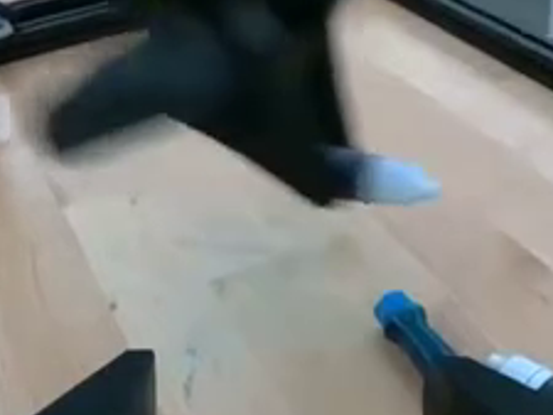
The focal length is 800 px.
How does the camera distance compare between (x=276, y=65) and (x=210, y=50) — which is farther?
(x=276, y=65)

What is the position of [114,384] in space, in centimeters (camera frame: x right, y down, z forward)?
(-1.9, 2.0, 9.0)

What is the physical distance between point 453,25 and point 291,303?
29.6 cm

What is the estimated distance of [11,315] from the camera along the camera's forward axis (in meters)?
0.361

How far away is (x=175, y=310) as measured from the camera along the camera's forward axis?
14.10 inches

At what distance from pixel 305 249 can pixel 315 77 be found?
0.421 feet

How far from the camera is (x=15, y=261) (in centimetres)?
39.4

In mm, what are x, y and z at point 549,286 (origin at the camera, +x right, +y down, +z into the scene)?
(120, 35, 361)

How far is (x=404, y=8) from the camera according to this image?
615mm

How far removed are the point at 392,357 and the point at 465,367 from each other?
9.31 inches

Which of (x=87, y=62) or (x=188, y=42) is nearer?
(x=188, y=42)

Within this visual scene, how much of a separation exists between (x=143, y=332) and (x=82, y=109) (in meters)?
0.154

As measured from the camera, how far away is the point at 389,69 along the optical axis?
53.6 centimetres

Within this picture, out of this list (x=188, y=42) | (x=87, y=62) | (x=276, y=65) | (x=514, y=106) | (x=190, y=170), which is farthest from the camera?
(x=87, y=62)

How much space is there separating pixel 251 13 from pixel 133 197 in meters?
0.218

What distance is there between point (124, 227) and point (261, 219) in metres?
0.072

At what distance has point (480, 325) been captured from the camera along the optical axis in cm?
34.3

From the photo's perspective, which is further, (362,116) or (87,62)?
(87,62)

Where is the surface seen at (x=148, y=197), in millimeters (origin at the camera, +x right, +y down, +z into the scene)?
(-71, -5, 432)

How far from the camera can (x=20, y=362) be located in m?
0.336

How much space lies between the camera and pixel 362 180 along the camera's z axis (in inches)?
11.82

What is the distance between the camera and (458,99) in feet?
1.640

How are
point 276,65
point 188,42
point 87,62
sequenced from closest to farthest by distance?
point 188,42
point 276,65
point 87,62
